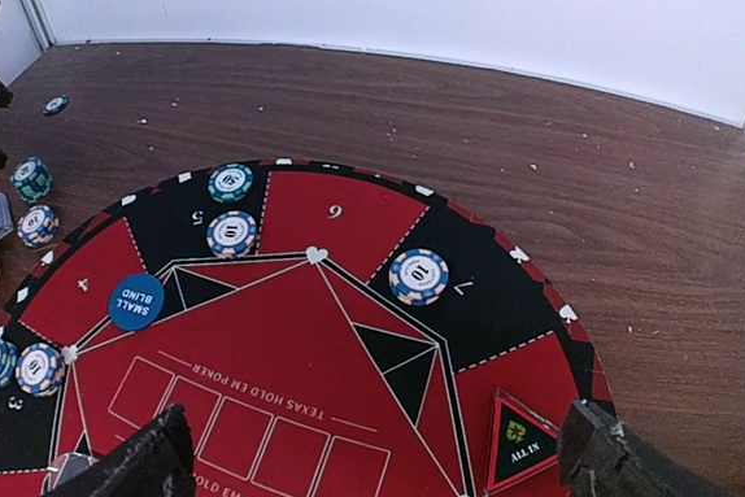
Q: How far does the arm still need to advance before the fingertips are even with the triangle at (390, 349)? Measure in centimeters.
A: The forward offset of the triangle at (390, 349) from the gripper's fingertips along the gripper's pointing direction is 15 cm.
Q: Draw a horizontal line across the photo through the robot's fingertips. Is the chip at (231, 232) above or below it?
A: In the photo, the chip at (231, 232) is above the robot's fingertips.
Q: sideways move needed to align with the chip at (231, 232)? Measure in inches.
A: The lateral move that lines the hand up with the chip at (231, 232) is 4 in to the left.
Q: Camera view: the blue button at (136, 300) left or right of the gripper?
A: In the photo, the blue button at (136, 300) is found to the left of the gripper.
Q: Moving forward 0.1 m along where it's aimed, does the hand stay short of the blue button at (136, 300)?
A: Yes.
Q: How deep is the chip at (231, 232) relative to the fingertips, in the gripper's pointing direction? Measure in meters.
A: Only counting the approach direction, the chip at (231, 232) is forward of the fingertip plane by 0.23 m.
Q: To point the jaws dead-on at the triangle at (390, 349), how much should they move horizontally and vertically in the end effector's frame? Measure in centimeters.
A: To center the triangle at (390, 349) on the tool axis, the gripper moves 1 cm to the right and 11 cm down.
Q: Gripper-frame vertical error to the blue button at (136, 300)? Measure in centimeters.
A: The gripper's vertical error to the blue button at (136, 300), expressed in its own frame, is 10 cm down.
